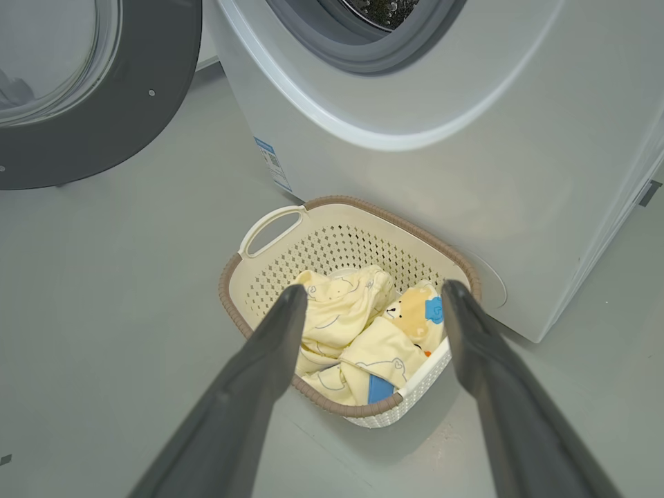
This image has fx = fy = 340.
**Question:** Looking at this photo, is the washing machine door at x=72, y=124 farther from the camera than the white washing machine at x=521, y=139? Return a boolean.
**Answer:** True

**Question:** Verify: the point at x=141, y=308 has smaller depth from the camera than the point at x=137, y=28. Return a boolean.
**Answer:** False

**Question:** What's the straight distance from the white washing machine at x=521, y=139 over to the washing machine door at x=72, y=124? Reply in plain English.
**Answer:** About 51.0 cm, straight-line.

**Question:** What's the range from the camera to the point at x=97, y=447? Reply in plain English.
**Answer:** Approximately 49.4 cm.

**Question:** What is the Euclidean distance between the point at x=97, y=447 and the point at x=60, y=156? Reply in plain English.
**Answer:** 38.7 cm

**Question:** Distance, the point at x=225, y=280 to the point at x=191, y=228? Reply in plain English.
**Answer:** 37.3 cm or so.

